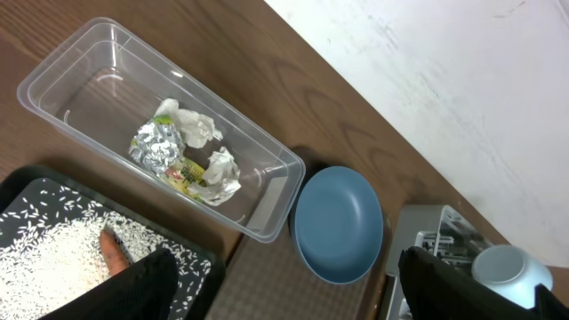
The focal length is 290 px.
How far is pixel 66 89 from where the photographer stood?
0.35 metres

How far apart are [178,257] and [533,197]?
2.681ft

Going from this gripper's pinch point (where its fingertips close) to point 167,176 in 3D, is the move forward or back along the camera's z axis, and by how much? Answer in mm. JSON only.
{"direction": "forward", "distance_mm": 302}

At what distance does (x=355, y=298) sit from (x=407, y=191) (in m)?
0.28

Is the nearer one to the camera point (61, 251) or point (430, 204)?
point (61, 251)

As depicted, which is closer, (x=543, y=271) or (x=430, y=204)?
(x=543, y=271)

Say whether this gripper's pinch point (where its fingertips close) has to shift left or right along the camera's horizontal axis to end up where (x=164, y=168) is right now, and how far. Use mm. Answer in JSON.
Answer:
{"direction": "left", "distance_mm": 165}

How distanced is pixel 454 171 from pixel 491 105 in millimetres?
242

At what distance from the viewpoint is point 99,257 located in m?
0.35

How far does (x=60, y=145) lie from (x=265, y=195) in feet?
0.93

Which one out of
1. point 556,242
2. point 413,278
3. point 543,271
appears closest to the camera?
point 413,278

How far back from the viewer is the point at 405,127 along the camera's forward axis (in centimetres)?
69.3

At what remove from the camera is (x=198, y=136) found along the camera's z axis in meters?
0.42

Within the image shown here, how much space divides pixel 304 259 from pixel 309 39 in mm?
433

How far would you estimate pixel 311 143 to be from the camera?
1.862 feet

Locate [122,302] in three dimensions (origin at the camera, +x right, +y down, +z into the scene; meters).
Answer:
(-0.038, 0.033, 0.067)

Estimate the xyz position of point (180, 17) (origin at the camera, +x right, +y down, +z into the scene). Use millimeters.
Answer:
(-174, -237, 473)

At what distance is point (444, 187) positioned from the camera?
77.9 centimetres

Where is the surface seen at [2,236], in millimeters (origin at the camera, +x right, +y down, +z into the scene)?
(-312, 83, 315)

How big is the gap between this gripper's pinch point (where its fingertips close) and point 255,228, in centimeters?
34.4

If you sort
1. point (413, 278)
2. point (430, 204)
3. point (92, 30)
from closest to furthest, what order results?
point (413, 278)
point (92, 30)
point (430, 204)

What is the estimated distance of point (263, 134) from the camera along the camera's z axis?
0.41 meters

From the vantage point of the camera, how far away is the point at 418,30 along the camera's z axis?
19.27 inches

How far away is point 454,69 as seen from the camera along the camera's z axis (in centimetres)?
51.8

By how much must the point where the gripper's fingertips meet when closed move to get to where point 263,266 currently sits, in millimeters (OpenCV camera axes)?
(-36, 137, 373)

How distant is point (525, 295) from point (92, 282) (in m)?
0.64

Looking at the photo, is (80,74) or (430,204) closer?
(80,74)
